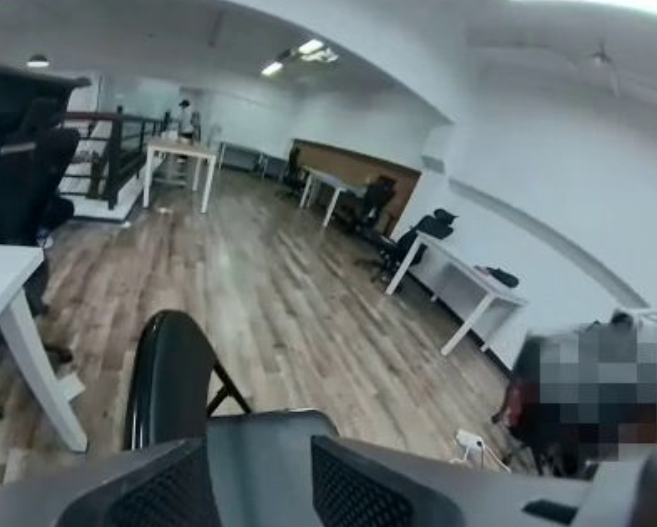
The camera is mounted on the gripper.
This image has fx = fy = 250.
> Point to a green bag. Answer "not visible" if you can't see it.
not visible
> Give the pixel coordinates of any seat. Answer "not visible" if you can't see it.
(259, 509)
